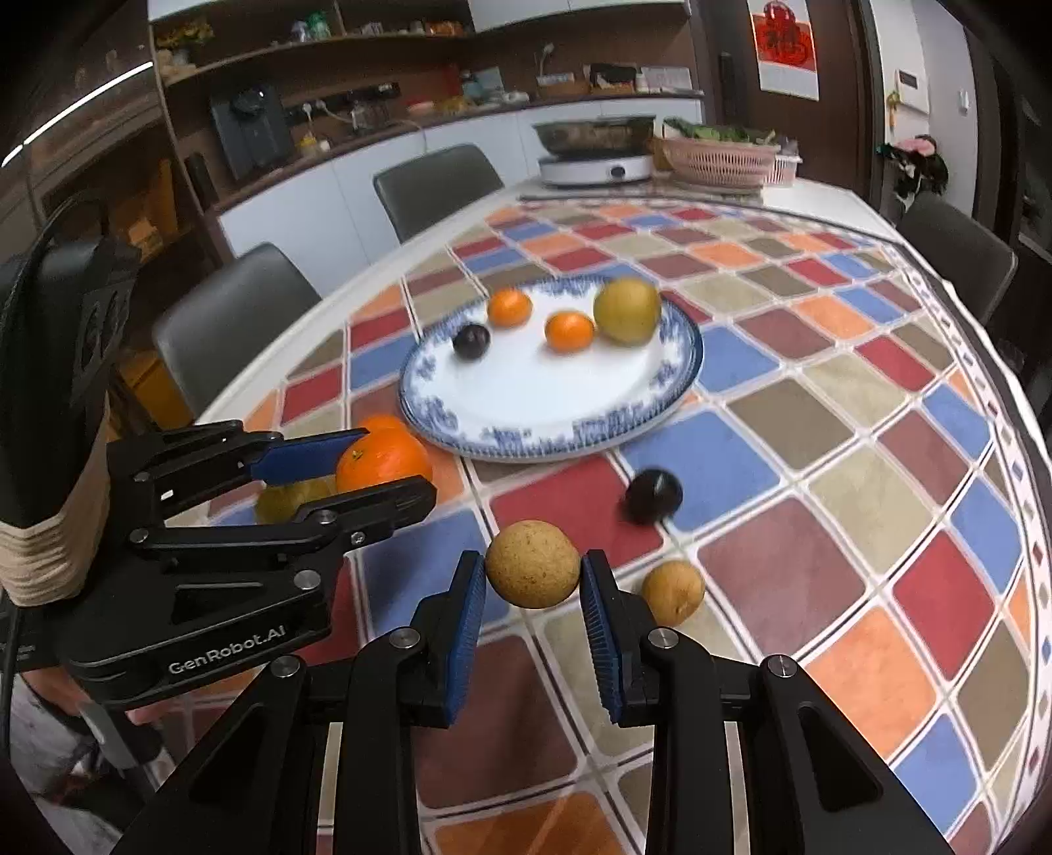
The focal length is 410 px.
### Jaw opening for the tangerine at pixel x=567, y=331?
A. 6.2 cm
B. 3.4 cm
B. 3.4 cm

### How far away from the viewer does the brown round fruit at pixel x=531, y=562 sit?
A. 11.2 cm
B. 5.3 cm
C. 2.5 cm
A. 11.2 cm

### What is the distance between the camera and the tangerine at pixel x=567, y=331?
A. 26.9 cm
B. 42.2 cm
A. 26.9 cm

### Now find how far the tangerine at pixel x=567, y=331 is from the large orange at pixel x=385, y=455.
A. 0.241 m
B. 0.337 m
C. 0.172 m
C. 0.172 m

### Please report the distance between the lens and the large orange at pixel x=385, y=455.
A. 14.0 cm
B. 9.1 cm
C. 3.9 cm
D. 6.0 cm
A. 14.0 cm

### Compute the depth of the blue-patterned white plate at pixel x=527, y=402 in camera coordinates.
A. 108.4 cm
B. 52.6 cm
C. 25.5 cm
C. 25.5 cm

